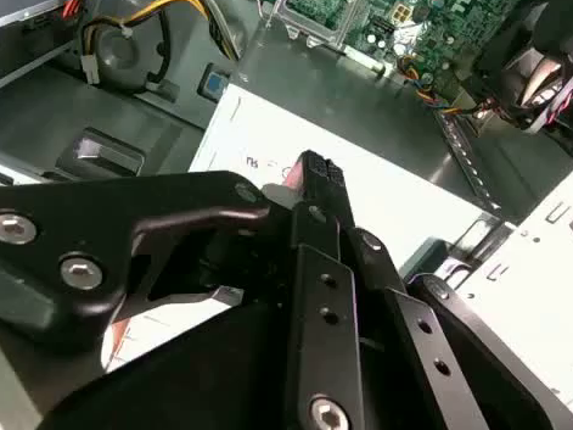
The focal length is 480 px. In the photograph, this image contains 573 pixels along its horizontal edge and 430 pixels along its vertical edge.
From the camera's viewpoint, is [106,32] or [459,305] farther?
[106,32]

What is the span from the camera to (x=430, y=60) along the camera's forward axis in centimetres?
32.0

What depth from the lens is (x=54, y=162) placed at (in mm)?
249

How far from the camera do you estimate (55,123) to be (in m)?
0.283

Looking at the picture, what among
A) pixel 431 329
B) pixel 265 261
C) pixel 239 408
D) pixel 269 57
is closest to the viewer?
pixel 239 408

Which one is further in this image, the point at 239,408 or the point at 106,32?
the point at 106,32

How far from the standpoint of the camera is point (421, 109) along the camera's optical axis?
0.313m

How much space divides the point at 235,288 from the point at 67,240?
48 millimetres

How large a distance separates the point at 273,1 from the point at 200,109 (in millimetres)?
96

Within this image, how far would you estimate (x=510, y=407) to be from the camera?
9.4 cm

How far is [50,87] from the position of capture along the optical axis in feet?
1.028

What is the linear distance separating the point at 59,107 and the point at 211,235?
0.791ft

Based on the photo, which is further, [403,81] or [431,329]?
[403,81]

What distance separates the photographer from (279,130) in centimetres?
20.6

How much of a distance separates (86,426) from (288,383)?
0.086 feet

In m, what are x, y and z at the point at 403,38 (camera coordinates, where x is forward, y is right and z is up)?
(0.312, 0.076, 0.115)

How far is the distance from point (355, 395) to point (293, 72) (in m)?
0.201

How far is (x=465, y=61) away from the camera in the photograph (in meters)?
0.319

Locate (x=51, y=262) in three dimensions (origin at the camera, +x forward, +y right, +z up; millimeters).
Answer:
(69, -34, -7)

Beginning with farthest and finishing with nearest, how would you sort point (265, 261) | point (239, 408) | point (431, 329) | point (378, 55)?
point (378, 55)
point (265, 261)
point (431, 329)
point (239, 408)

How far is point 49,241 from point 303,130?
0.145 m

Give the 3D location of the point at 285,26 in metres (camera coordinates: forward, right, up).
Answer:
(0.307, -0.001, 0.121)

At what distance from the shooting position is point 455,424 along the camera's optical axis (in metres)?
0.071
